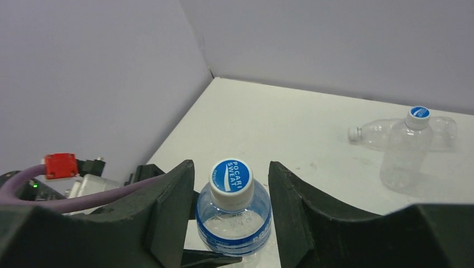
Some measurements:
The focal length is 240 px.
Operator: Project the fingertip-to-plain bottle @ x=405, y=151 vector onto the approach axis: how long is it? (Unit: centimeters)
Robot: 16.9 cm
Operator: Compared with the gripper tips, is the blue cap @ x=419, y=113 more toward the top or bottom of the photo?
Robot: Top
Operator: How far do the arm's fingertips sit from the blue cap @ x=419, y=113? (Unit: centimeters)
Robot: 37.9 cm
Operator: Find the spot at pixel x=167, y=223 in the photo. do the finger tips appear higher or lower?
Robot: Higher
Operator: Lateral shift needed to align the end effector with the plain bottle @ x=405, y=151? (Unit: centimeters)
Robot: Right 30.7 cm
